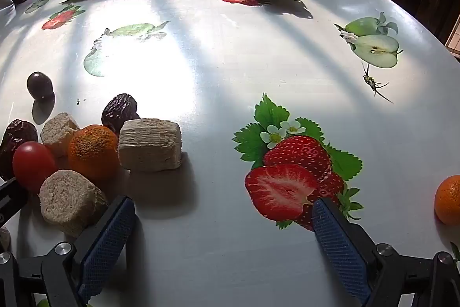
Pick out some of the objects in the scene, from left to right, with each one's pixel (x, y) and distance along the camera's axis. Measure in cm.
- beige cylindrical chunk: [56, 134], 12.4 cm
- beige cylindrical chunk: [70, 201], 8.8 cm
- orange tangerine: [92, 153], 10.8 cm
- beige cylindrical chunk: [144, 145], 11.3 cm
- green leafy vegetable: [253, 148], 13.9 cm
- green leafy vegetable: [267, 113], 15.6 cm
- green leafy vegetable: [313, 130], 14.8 cm
- green leafy vegetable: [347, 165], 13.2 cm

